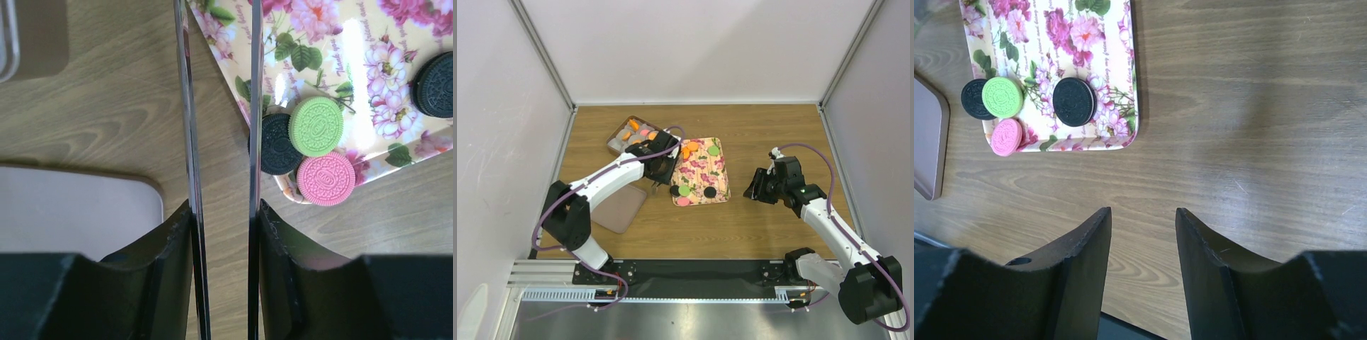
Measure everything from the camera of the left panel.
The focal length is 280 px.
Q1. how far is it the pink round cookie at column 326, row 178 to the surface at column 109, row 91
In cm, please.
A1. About 18.5 cm apart.

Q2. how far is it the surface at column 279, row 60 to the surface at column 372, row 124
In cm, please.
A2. About 9.0 cm apart.

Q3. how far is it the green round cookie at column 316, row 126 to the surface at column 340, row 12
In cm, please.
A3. About 7.8 cm apart.

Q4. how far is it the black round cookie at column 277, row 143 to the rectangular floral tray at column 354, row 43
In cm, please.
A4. About 8.9 cm apart.

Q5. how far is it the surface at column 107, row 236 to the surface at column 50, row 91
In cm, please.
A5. About 13.9 cm apart.

